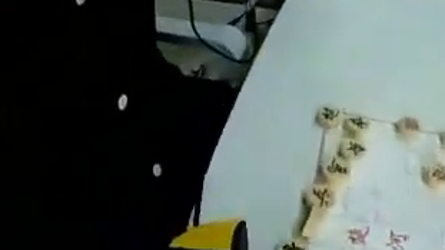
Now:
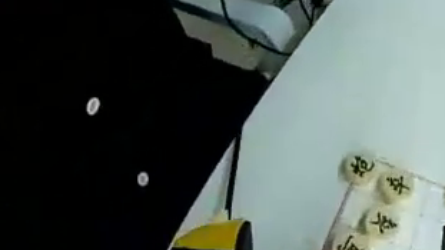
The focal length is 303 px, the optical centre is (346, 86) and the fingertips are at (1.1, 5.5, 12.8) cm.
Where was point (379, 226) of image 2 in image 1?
[353, 150]
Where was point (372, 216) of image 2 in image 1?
[346, 144]
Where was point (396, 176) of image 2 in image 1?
[356, 117]
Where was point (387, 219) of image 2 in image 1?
[357, 145]
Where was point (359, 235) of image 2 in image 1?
[341, 158]
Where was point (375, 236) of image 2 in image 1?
[352, 158]
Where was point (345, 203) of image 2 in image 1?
[324, 141]
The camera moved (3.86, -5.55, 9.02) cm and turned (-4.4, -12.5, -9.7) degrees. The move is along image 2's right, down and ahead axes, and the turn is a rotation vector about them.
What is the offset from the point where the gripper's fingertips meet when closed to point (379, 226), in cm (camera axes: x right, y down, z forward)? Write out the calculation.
In image 1: (353, 150)
Lens distortion: too large to triangulate
Depth by eye ≈ 20.4 cm
Right of the camera ≈ 2.4 cm
Down from the camera ≈ 10.3 cm
From the fingertips = (right, down, depth) - fingertips = (2.4, 10.3, 20.4) - (1.1, 5.5, 12.8) = (1.3, 4.8, 7.6) cm
Would closing now pinch that exact spot? no
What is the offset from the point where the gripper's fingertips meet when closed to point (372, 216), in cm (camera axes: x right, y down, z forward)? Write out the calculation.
In image 1: (346, 144)
Lens distortion: too large to triangulate
Depth by eye ≈ 20.9 cm
Right of the camera ≈ 1.9 cm
Down from the camera ≈ 9.7 cm
From the fingertips = (right, down, depth) - fingertips = (1.9, 9.7, 20.9) - (1.1, 5.5, 12.8) = (0.8, 4.2, 8.1) cm
Would closing now pinch that exact spot? no
